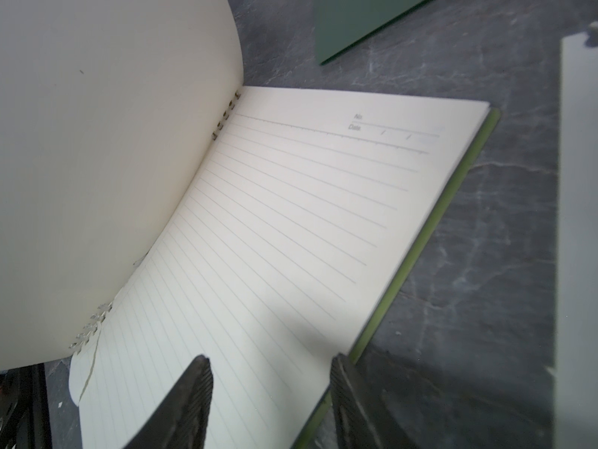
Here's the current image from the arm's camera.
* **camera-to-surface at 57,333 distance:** 0.168m
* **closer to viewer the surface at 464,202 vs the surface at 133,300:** The surface at 464,202
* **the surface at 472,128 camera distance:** 0.110m
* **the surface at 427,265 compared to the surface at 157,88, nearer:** The surface at 427,265
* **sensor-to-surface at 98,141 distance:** 0.126m
